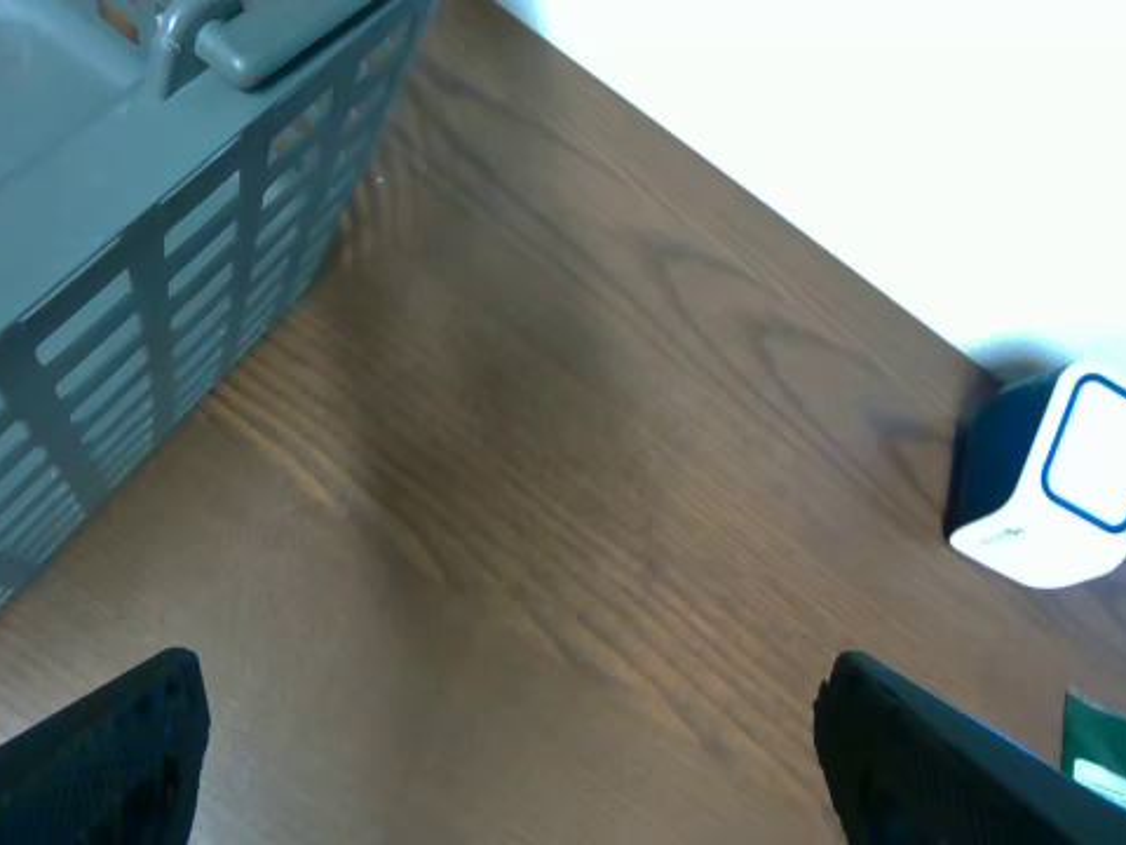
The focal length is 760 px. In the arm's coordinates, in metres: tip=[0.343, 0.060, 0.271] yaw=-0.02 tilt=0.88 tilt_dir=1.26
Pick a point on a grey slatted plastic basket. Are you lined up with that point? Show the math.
Grey slatted plastic basket: at (71, 266)
Spot straight below the gripper: (293, 707)
Offset right in the picture ≈ -0.062 m
Offset up in the picture ≈ 0.059 m
Picture right, in the arm's axes = (cos(yaw), sin(yaw)) = (cos(-0.02), sin(-0.02)) = (1.000, -0.020)
Picture up, in the arm's axes = (-sin(yaw), cos(yaw)) = (0.020, 1.000)
Move = offset right × picture right + offset up × picture up = -0.062 × (1.000, -0.020) + 0.059 × (0.020, 1.000) = (-0.061, 0.060) m
Target = tip + move = (0.343, 0.060) + (-0.061, 0.060) = (0.282, 0.120) m
Distance to move = √((-0.061)² + 0.060²) = 0.086 m
Lined up (within 0.02 m)? 0.086 ≥ 0.02, so no
